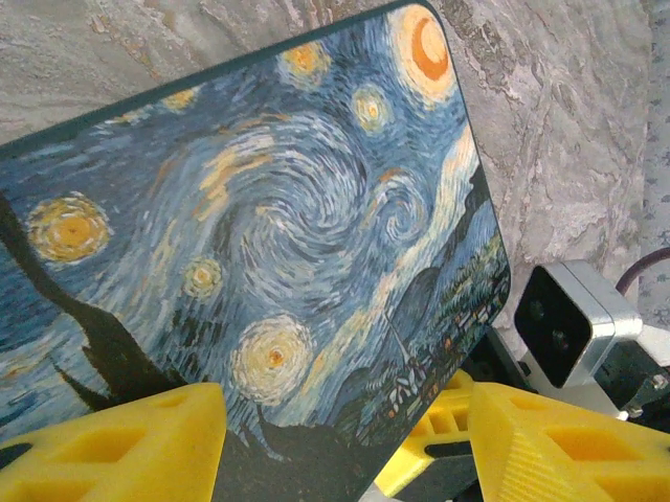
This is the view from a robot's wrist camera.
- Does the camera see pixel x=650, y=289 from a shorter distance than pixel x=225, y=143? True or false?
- false
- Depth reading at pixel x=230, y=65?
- 9 centimeters
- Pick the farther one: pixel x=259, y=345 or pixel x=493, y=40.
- pixel x=493, y=40
